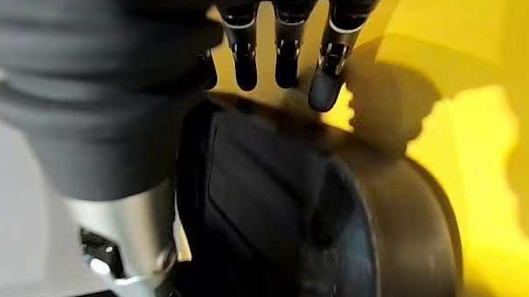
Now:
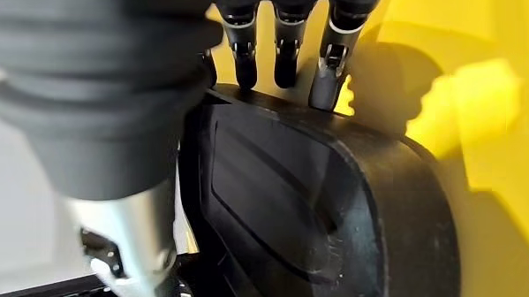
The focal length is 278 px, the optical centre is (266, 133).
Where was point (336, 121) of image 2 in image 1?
[335, 136]
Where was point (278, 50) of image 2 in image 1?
on the gripper
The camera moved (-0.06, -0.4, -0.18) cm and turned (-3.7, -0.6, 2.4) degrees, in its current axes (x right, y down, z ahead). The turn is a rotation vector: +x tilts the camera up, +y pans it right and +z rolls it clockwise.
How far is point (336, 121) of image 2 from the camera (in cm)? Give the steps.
Match in image 1: (335, 136)
Lens distortion: small
Corrected for the turn = (335, 136) rotated by (3.7, 0.6, -2.4) degrees = (338, 115)
Parallax in y = 115 − 121 = -6 px, too small to triangulate
Depth by eye ≈ 11.4 cm
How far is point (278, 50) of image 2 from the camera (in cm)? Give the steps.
Match in image 1: it moves with the camera, so can't triangulate
Depth by eye ≈ 15.2 cm
